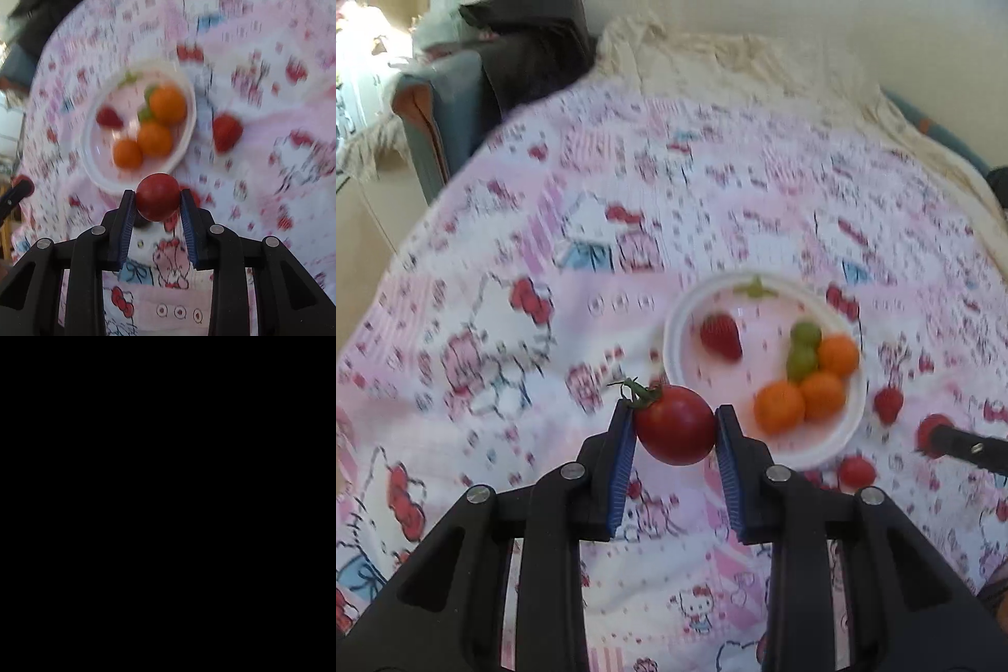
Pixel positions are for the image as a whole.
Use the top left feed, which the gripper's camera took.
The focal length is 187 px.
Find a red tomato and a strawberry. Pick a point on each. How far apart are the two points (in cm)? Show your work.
Red tomato: pixel (158, 197), depth ≈ 11.0 cm
Strawberry: pixel (226, 132), depth ≈ 16.5 cm
Difference in the image plane ≈ 7.7 cm
Depth difference = 16.5 − 11.0 = 5.5 cm
Distance = √(difference in the image plane² + depth difference²) = √(7.7² + 5.5²) = 9.5 cm
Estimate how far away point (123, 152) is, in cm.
22.7
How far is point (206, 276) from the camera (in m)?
0.145
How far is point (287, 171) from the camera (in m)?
0.132
